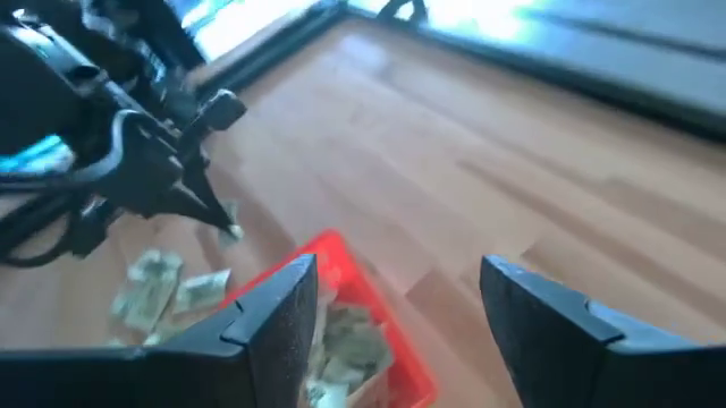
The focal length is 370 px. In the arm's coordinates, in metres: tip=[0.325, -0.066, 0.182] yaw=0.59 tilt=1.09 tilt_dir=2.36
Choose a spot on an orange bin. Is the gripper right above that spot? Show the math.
Orange bin: pixel (412, 385)
Spot straight below the gripper: (484, 403)
Gap right in the image ≈ -0.047 m
Gap up in the image ≈ 0.014 m
Image right, in the arm's axes = (cos(yaw), sin(yaw)) = (cos(0.59), sin(0.59)) = (0.831, 0.556)
Image up, in the arm's axes = (-sin(yaw), cos(yaw)) = (-0.556, 0.831)
Move = gap right · image right + gap up · image up = -0.047 · (0.831, 0.556) + 0.014 · (-0.556, 0.831) = (-0.047, -0.014) m
New position = tip + move = (0.325, -0.066) + (-0.047, -0.014) = (0.278, -0.080) m
Distance to move = √((-0.047)² + (-0.014)²) = 0.049 m
Lined up (within 0.02 m)? 0.049 ≥ 0.02, so no
